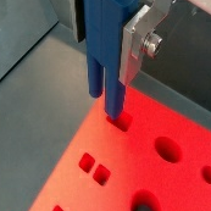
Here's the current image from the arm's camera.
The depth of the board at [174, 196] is twenty-four centimetres.
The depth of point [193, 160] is twenty-six centimetres.
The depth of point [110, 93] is sixteen centimetres.
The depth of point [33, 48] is forty-six centimetres.
